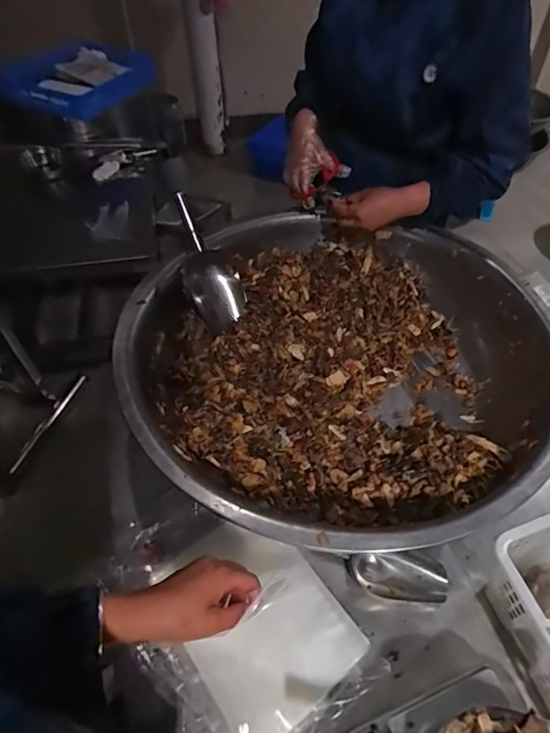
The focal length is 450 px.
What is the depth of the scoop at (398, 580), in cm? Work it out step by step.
Endpoints: (347, 569), (448, 580)
Actual size ≈ 15.2 cm
Size in pixels = √((448 - 347)² + (580 - 569)²) = 102 px
Distance = focal length · actual size / size in pixels = 450 · 15.2 / 102 = 67.1 cm
